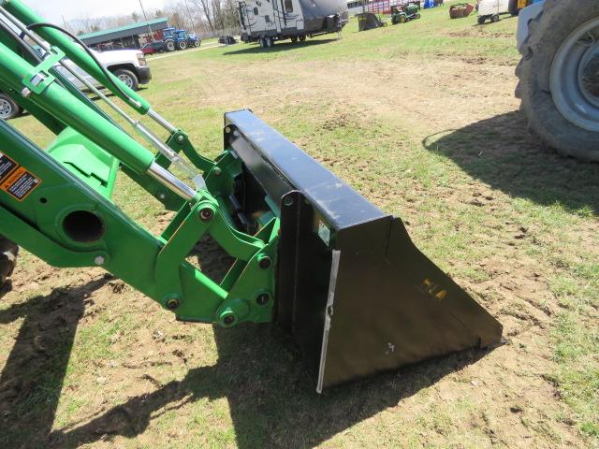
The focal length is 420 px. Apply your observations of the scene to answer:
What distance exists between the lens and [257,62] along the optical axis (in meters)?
17.3

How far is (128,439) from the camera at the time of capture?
2.07 meters

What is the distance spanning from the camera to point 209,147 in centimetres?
622

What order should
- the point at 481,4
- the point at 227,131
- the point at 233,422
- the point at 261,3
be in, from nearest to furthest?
the point at 233,422
the point at 227,131
the point at 481,4
the point at 261,3

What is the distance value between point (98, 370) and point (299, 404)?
1274mm

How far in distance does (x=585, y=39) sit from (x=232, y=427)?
4.09m

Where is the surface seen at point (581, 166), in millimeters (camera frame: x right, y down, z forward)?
(2543, -519, 3740)

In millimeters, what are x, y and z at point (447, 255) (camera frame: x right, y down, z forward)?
(1099, 232, 3074)

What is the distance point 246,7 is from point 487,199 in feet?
79.7

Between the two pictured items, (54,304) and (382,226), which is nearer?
(382,226)

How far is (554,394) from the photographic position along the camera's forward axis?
2.02m

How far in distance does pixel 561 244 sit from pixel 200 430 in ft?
8.77

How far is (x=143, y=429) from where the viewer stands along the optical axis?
6.91 feet

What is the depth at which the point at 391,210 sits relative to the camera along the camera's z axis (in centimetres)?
382

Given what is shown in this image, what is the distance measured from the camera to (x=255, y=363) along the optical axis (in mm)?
2387

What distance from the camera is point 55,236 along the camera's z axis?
1.68 m

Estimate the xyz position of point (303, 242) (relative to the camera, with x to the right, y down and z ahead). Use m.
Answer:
(0.02, 0.09, 2.04)

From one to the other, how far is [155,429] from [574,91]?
13.8ft

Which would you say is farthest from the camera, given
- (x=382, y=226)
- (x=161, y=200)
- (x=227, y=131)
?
(x=227, y=131)

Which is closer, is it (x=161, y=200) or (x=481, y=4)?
(x=161, y=200)

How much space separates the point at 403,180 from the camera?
4.29 m

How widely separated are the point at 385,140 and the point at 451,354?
364 centimetres
